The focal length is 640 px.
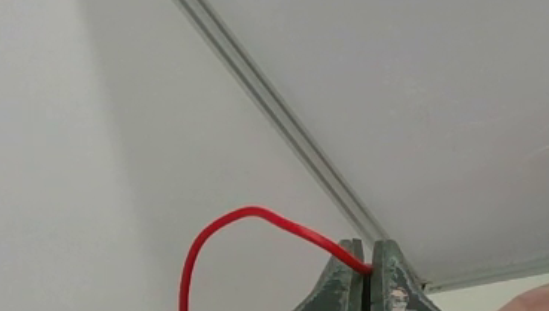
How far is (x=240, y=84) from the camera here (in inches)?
39.70

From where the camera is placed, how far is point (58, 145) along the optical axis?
2.556 ft

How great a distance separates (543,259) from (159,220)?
0.595m

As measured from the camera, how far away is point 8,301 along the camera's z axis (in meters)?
0.689

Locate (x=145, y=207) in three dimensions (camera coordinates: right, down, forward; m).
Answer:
(-0.156, 0.065, 0.828)

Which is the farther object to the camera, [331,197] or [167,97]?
[331,197]

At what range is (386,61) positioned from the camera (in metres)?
0.902

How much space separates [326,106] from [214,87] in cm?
17.0

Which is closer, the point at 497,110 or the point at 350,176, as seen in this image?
the point at 497,110

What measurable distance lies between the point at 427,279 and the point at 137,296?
57.4 centimetres

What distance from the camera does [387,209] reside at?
1.082 meters

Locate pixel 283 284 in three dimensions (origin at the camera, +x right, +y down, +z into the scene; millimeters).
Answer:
(16, 190, 947)

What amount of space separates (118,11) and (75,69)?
11.5 cm

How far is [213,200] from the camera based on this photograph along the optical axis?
905 mm

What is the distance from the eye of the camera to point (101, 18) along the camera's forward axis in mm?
867

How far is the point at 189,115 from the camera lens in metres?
0.922

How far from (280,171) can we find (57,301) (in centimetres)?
39.7

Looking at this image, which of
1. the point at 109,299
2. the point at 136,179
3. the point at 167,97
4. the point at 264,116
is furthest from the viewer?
the point at 264,116

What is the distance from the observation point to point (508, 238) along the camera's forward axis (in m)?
1.012

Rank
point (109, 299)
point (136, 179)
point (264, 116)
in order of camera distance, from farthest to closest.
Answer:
point (264, 116)
point (136, 179)
point (109, 299)

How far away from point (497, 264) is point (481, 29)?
1.442ft

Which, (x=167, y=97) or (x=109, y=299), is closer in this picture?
(x=109, y=299)

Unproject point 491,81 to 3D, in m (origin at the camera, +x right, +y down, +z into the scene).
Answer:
(0.297, -0.102, 0.848)
